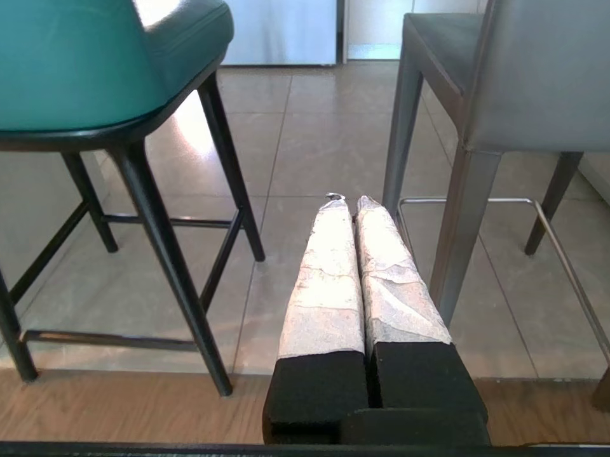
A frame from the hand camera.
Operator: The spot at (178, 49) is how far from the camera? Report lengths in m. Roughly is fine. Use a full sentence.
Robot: The camera sees the spot at (178, 49) at a depth of 0.52 metres.
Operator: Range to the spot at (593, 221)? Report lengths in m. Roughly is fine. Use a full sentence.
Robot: From where the picture was taken, the spot at (593, 221) is about 1.17 metres away.
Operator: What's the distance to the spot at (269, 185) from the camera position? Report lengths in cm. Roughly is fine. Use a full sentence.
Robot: The distance between the lens and the spot at (269, 185) is 137 centimetres.
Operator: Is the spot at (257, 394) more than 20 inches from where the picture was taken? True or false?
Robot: True
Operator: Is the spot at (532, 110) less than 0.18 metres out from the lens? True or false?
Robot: False
